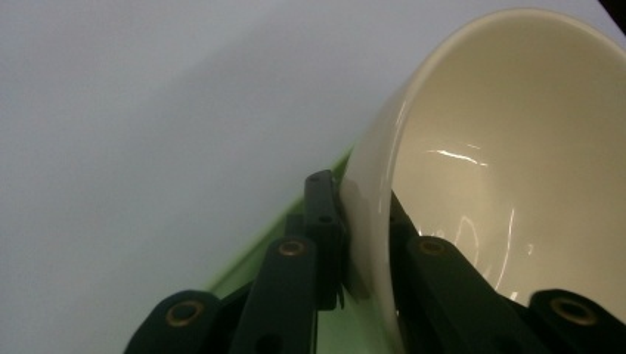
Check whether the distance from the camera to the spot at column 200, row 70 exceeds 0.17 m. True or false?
false
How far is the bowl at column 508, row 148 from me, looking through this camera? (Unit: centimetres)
12.5
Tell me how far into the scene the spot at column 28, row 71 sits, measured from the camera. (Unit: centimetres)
11.0
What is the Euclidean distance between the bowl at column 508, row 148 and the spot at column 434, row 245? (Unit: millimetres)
80
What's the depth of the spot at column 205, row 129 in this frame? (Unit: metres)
0.128
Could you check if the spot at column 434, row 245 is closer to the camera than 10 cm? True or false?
true
